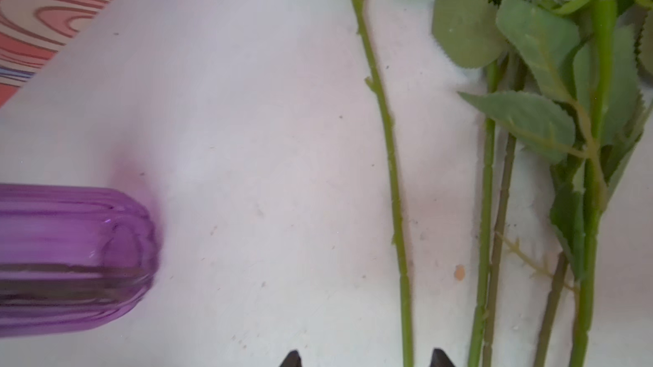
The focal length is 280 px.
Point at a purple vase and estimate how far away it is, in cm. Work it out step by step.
Pixel: (67, 249)
Edges: (67, 187), (67, 331)
Span in pixels = 331 − 187 = 144 px
Physical span ≈ 9.9 cm
Depth = focal length × physical span ÷ span in pixels = 280 × 9.9 ÷ 144 = 19.2 cm
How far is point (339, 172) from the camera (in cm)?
18.6
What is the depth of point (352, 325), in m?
0.169
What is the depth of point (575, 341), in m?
0.126
